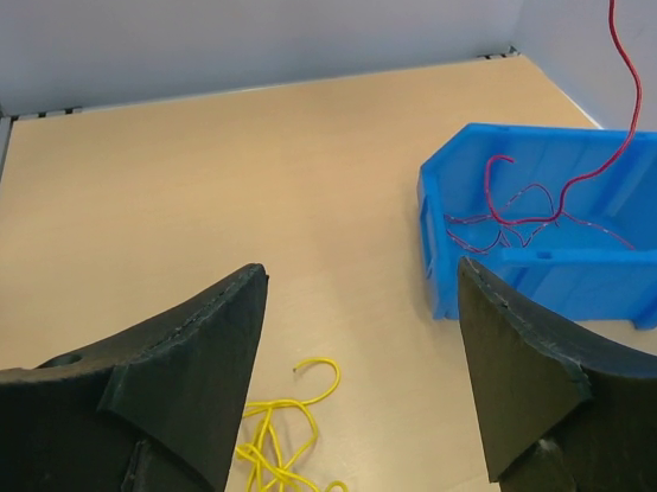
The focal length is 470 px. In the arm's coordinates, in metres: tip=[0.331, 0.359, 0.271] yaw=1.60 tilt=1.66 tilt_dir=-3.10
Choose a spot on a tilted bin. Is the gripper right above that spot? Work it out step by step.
Tilted bin: pixel (576, 267)
Where the gripper would land: (331, 487)
Offset right in the image ≈ 0.166 m
Offset up in the image ≈ 0.119 m
Image right, in the arm's axes = (cos(yaw), sin(yaw)) = (cos(1.60), sin(1.60)) = (-0.029, 1.000)
Image up, in the arm's axes = (-sin(yaw), cos(yaw)) = (-1.000, -0.029)
Move = offset right × image right + offset up × image up = 0.166 × (-0.029, 1.000) + 0.119 × (-1.000, -0.029) = (-0.124, 0.163) m
New position = tip + move = (0.331, 0.359) + (-0.124, 0.163) = (0.207, 0.522) m
Length of the move = √((-0.124)² + 0.163²) = 0.205 m
Lined up (within 0.02 m)? 0.205 ≥ 0.02, so no
